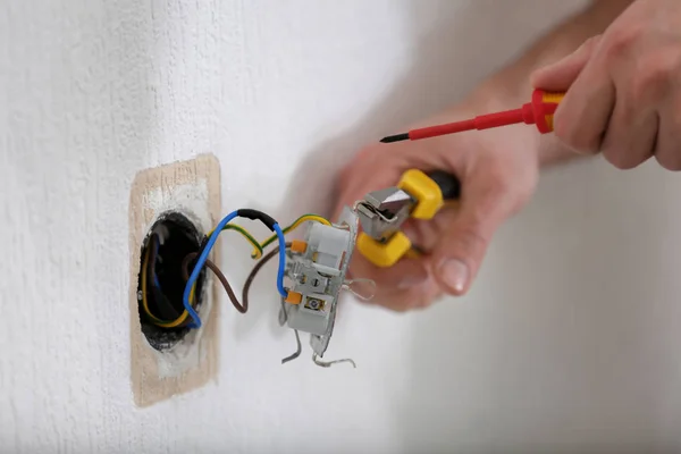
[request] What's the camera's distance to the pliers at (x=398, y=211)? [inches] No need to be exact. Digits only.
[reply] 22
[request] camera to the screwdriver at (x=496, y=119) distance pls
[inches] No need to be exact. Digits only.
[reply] 20
